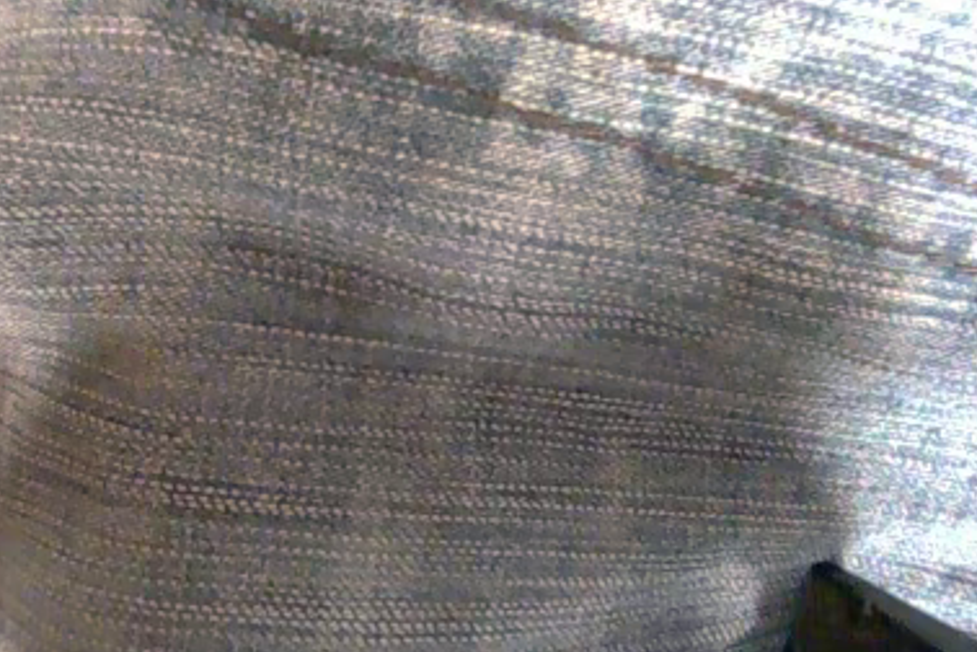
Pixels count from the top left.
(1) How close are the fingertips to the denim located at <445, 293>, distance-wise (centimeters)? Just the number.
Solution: 4.6
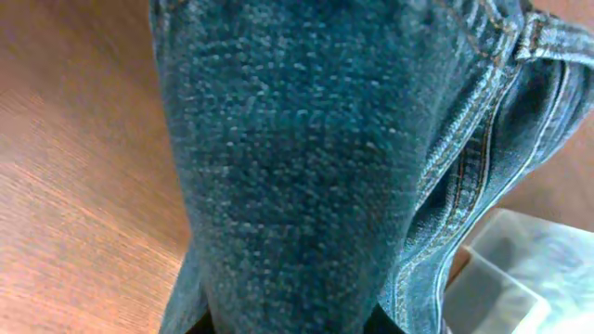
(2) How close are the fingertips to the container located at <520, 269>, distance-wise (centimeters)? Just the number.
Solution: 34.0
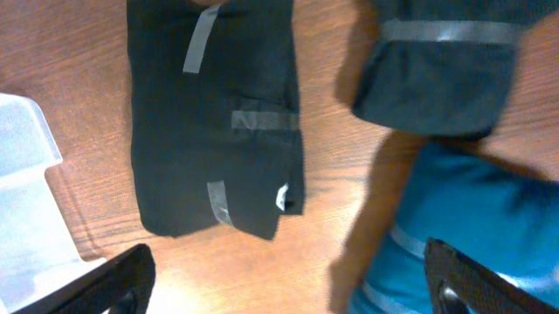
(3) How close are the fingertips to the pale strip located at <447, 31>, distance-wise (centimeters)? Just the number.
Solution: 19.7
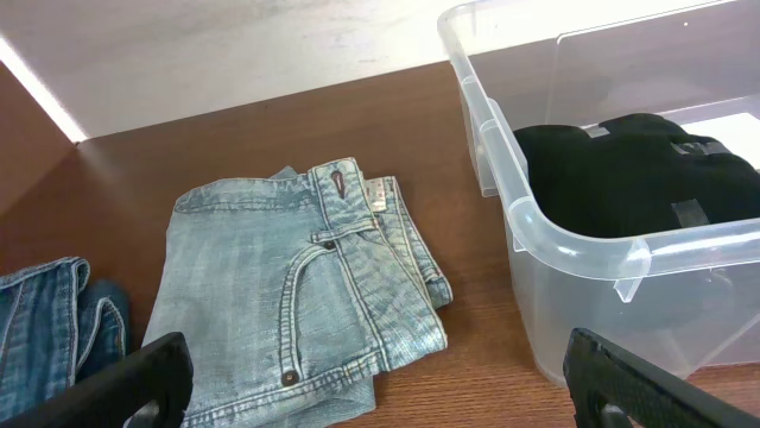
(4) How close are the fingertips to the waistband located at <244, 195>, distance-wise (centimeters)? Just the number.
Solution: 27.5
